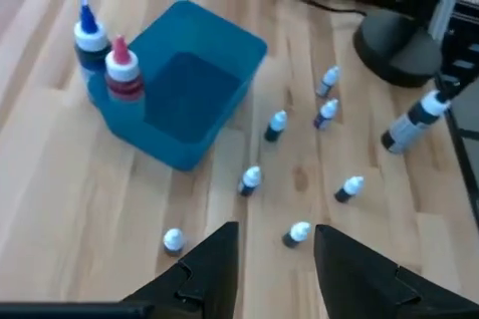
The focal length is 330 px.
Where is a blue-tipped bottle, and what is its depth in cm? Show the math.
Pixel: (91, 39)
Edge pixels: (75, 44), (106, 36)
Size in pixels = √((106 - 75)² + (44 - 36)²) = 32 px
Real size ≈ 2.9 cm
Depth = focal length × real size / size in pixels = 330 × 2.9 / 32 = 29.9 cm
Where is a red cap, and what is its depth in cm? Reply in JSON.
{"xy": [121, 48], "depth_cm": 27.7}
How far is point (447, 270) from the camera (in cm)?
38.9
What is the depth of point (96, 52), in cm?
30.4
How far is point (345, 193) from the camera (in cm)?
38.1
